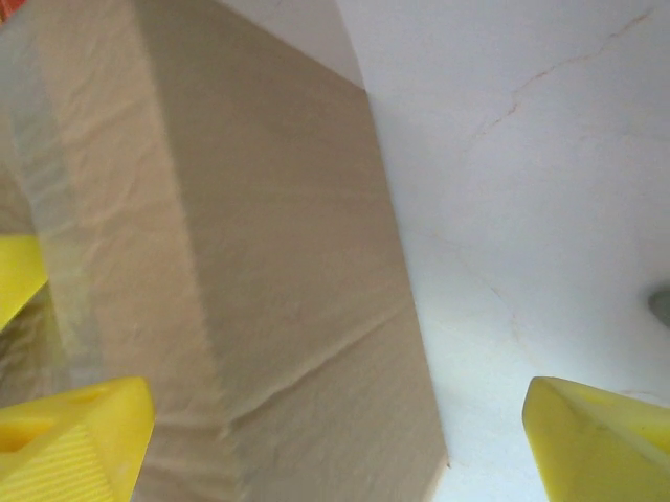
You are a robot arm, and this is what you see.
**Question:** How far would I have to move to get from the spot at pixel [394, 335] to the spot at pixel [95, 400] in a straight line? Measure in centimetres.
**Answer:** Around 15.1 centimetres, point to point.

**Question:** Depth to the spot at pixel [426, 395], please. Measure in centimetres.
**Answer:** Estimated at 23.4 centimetres.

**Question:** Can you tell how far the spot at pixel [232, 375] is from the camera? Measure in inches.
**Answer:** It's roughly 4.2 inches from the lens.

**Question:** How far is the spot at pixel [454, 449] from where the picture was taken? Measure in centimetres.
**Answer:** I'd say 24.5 centimetres.

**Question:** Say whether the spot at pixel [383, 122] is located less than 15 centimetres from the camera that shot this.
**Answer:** no

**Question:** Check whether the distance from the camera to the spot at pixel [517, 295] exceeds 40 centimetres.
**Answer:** no

